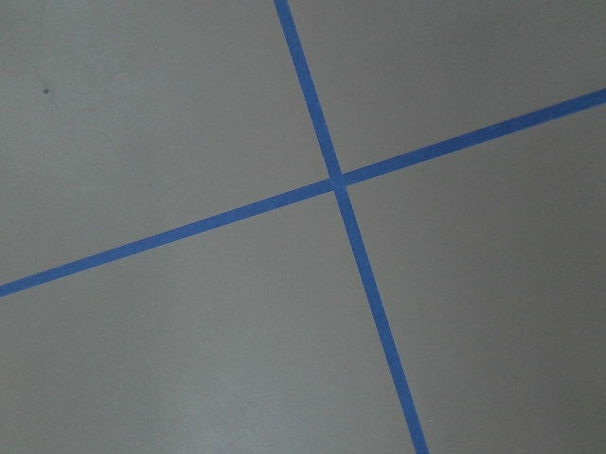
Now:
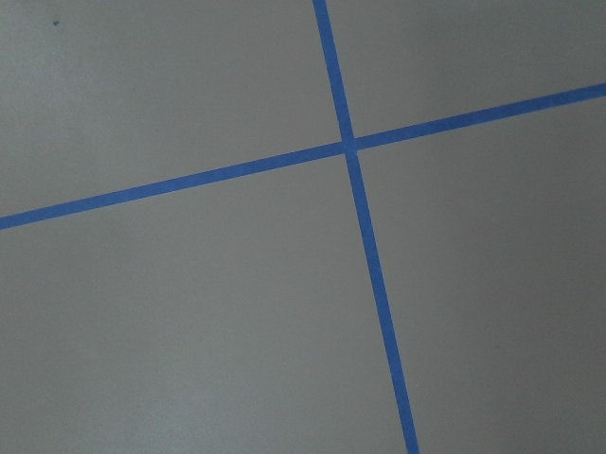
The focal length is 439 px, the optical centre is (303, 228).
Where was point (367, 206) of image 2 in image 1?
[362, 241]
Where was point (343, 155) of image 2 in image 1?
[332, 192]
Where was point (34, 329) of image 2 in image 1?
[61, 379]
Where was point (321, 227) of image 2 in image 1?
[317, 265]
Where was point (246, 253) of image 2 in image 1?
[247, 296]
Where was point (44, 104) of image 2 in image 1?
[46, 169]
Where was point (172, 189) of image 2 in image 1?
[171, 240]
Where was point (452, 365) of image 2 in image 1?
[464, 395]
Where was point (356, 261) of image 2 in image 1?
[356, 297]
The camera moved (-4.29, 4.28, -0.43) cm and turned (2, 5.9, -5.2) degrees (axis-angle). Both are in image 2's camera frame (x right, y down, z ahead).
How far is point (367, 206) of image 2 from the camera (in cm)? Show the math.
Same point in image 1: (362, 241)
Lens distortion: small
Corrected for the turn = (362, 241) rotated by (-2, -5.9, 5.2) degrees = (314, 259)
Disparity in x = 314 - 367 = -53 px
Pixels from centre = 314 - 303 = 11 px
Depth = (focal length * move right - pixels from centre * move ahead) / disparity = (439 * (-4.29) - 11 * (-0.43)) / (-53) = (-1883.31 - (-4.73)) / (-53) = -1878.58 / (-53) = 35.4 cm
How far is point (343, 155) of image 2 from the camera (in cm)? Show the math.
Same point in image 1: (332, 192)
Lens distortion: small
Corrected for the turn = (332, 192) rotated by (-2, -5.9, 5.2) degrees = (289, 208)
Disparity in x = 289 - 343 = -54 px
Pixels from centre = 289 - 303 = -14 px
Depth = (focal length * move right - pixels from centre * move ahead) / disparity = (439 * (-4.29) - (-14) * (-0.43)) / (-54) = (-1883.31 - 6.02) / (-54) = -1889.33 / (-54) = 35.0 cm
